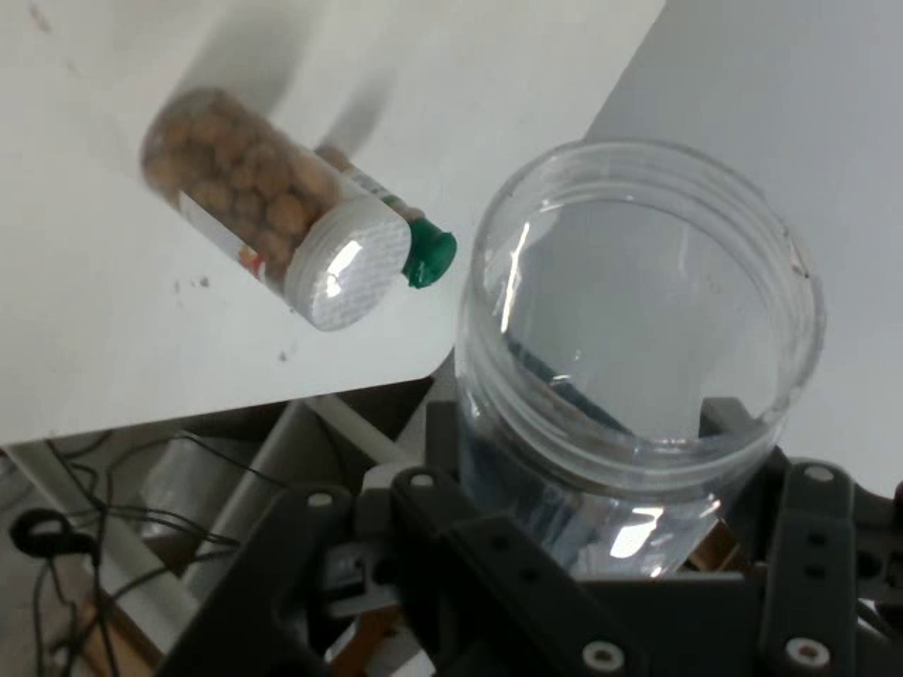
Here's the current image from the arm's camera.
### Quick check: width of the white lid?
6.0cm

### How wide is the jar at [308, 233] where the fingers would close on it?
6.0cm

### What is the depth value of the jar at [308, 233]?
37.1cm

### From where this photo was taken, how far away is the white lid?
37.4cm

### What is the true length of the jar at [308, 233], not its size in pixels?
13.4cm

